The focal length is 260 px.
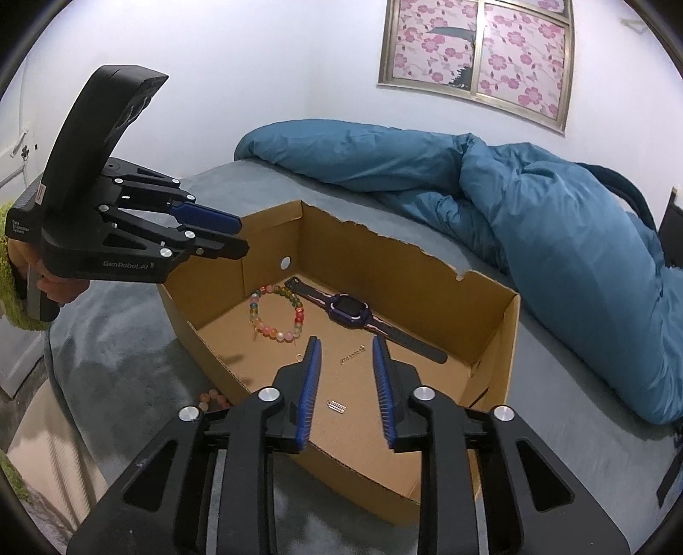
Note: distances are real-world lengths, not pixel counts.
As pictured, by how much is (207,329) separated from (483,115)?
1861mm

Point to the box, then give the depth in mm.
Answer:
[384, 265], 303 mm

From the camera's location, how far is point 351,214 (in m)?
0.61

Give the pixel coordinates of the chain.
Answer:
(353, 354)

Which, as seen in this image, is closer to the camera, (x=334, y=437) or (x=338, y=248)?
(x=334, y=437)

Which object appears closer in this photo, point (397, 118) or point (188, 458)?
point (188, 458)

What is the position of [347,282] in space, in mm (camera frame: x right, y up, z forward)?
(-2, -3, 345)

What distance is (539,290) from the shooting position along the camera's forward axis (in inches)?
12.89

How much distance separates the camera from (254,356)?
25.7 centimetres

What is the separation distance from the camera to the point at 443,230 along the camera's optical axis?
0.58 metres

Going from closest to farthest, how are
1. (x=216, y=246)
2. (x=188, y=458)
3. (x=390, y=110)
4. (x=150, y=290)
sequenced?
(x=188, y=458)
(x=216, y=246)
(x=150, y=290)
(x=390, y=110)

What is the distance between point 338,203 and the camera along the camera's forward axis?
0.65m

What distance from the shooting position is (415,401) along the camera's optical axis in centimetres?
7.0

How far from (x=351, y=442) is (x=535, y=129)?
6.250ft

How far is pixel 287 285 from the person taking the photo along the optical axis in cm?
35.3

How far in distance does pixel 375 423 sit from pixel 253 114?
1930 millimetres

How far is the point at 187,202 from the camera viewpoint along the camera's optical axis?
161mm

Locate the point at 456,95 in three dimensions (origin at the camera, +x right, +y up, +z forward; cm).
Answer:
(72.2, 124.9, 133.1)

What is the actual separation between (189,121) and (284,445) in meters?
1.70
